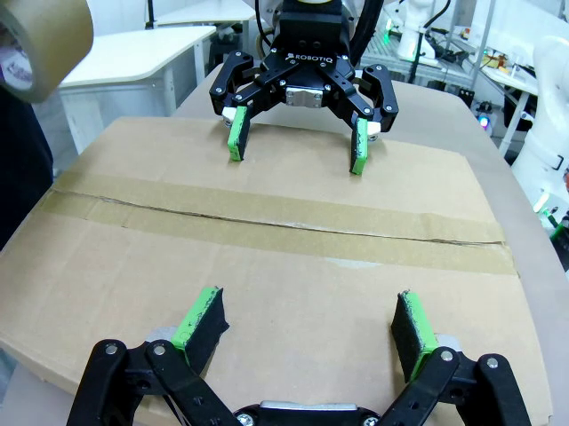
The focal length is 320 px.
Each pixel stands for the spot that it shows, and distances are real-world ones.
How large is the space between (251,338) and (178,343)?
0.150ft

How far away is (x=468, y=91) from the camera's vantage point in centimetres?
136.6

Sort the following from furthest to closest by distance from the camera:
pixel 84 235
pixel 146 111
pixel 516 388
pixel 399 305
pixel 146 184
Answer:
pixel 146 111, pixel 146 184, pixel 84 235, pixel 399 305, pixel 516 388

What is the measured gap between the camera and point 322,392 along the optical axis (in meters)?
0.119

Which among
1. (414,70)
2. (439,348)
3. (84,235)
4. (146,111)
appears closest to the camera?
(439,348)

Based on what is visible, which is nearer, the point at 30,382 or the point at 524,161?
the point at 30,382

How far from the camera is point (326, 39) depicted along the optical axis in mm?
241

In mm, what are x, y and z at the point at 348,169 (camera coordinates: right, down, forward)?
(49, -36, 239)

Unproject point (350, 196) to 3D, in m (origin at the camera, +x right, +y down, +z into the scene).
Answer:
(0.045, -0.015, 0.217)

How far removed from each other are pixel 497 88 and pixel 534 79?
0.247 metres

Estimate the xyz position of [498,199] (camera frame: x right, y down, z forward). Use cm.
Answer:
(30.9, -2.7, 39.6)

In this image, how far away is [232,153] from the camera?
0.236 meters

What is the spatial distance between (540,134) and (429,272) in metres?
0.545

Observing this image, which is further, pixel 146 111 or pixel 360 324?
pixel 146 111

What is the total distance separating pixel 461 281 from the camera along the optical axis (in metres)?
0.162

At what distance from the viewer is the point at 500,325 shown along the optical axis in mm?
139

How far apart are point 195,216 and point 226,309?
0.074 m

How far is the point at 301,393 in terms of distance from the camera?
0.118m

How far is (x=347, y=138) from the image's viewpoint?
27.2 cm

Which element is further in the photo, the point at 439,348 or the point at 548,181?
the point at 548,181

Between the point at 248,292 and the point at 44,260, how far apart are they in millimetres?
130

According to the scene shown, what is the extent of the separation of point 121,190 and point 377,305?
18.8cm

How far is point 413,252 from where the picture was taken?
7.17 inches
